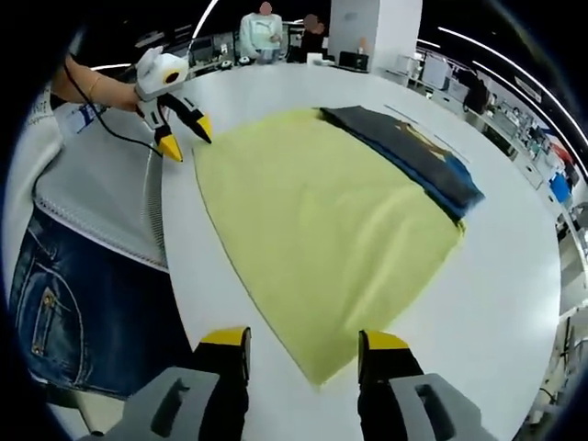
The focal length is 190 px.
Question: Is the point at (302, 366) further away from the camera than the point at (412, 299)? Answer in JSON.
Answer: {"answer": false}

Question: How far away does the point at (412, 100) sit from the point where this was shot? Report lengths in cm. Answer in JSON.
Answer: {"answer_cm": 55.6}

Question: Given the point at (339, 175) and the point at (418, 233), return the one closer to the camera. Answer in JSON.
Answer: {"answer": "point at (418, 233)"}

Question: camera distance: the point at (356, 343) less than the point at (247, 165)? Answer in JSON.
Answer: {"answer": true}

